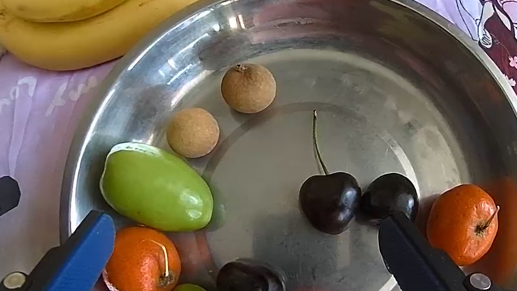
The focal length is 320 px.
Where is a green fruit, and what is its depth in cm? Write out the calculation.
Position in the image: (150, 185)
Opposite edges: (104, 167), (212, 211)
Span in the image = sqrt((212 - 104)^2 + (211 - 167)^2) = 117 px
Real span: about 5.2 cm
Depth = focal length * real span / span in the image = 320 * 5.2 / 117 = 14.2 cm
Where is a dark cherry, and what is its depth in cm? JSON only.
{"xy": [251, 290], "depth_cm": 11.7}
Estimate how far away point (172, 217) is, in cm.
13.1
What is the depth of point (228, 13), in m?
0.165
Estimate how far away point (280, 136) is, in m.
0.165
